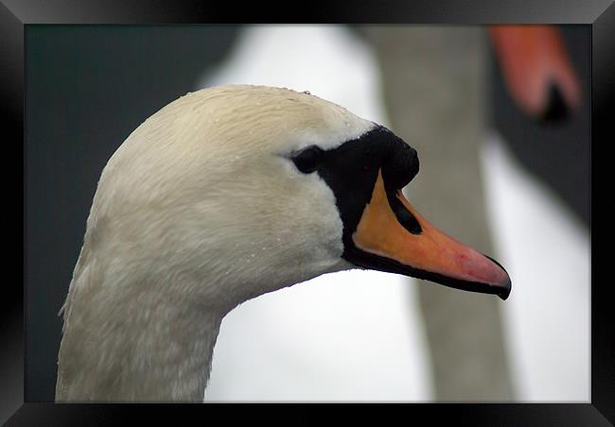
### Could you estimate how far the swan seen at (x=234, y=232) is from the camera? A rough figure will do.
It's roughly 686 mm from the lens.

